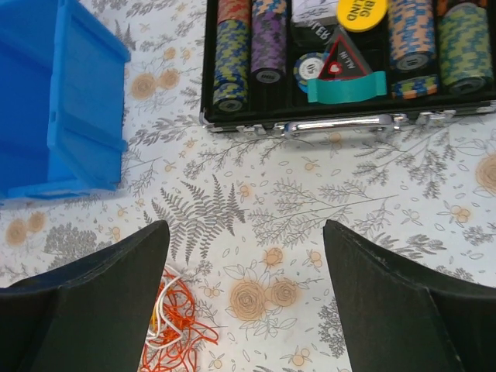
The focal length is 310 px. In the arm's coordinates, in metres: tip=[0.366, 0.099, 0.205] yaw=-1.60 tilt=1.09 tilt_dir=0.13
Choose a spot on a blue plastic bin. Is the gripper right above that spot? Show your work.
Blue plastic bin: at (63, 146)
Going straight down, the gripper lands at: (300, 239)
Offset right in the image ≈ -0.225 m
Offset up in the image ≈ 0.092 m
Image right, in the arm's axes = (cos(yaw), sin(yaw)) = (cos(-1.60), sin(-1.60)) = (-0.029, -1.000)
Image up, in the arm's axes = (-sin(yaw), cos(yaw)) = (1.000, -0.029)
Move = offset right · image right + offset up · image up = -0.225 · (-0.029, -1.000) + 0.092 · (1.000, -0.029) = (0.099, 0.222) m
New position = tip + move = (0.366, 0.099) + (0.099, 0.222) = (0.465, 0.321) m
Length of the move = √(0.099² + 0.222²) = 0.243 m
Lined up (within 0.02 m)? 0.243 ≥ 0.02, so no
